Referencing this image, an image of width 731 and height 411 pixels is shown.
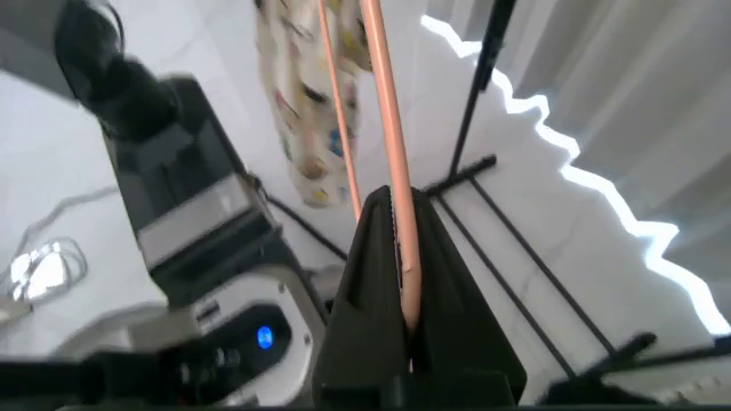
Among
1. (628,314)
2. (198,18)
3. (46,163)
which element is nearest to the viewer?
(628,314)

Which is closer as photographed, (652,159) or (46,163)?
(652,159)

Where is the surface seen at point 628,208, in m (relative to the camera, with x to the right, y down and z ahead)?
(0.879, 0.015, 1.210)

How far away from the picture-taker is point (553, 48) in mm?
1247

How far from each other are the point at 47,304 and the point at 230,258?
123.2 cm

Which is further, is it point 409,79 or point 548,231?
point 409,79

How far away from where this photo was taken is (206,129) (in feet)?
1.60

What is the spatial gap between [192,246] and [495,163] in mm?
1169

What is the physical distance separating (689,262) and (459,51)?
3.692ft

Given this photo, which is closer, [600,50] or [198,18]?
[600,50]

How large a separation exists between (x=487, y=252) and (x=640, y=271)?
46.8 centimetres

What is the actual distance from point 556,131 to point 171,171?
4.371 ft

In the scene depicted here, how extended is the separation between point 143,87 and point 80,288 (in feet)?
3.69

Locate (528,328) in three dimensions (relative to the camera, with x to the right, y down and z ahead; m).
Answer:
(0.492, 0.372, 1.095)

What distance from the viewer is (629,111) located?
3.532 feet

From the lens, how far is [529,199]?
1285 mm

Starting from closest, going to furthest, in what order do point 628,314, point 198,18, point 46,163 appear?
1. point 628,314
2. point 46,163
3. point 198,18

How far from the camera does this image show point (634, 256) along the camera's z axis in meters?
1.16

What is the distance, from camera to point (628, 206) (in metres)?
1.21

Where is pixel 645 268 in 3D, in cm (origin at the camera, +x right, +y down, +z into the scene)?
(88.5, 20.4, 114.3)

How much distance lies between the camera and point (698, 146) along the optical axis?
0.96 metres

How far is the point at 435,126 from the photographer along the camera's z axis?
1448mm

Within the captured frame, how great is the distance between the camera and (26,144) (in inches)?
60.17
